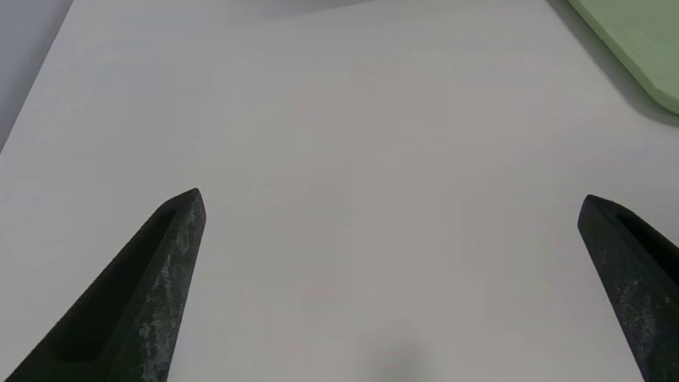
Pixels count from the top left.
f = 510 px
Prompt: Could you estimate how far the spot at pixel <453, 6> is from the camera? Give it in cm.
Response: 39.8 cm

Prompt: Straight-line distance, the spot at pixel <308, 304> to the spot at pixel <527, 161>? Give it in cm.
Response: 14.2 cm

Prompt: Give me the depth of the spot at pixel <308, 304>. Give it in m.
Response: 0.239 m

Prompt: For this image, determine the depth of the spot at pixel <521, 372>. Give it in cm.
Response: 19.9 cm

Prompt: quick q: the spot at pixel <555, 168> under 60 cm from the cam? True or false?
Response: true

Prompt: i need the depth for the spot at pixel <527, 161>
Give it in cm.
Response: 27.6 cm

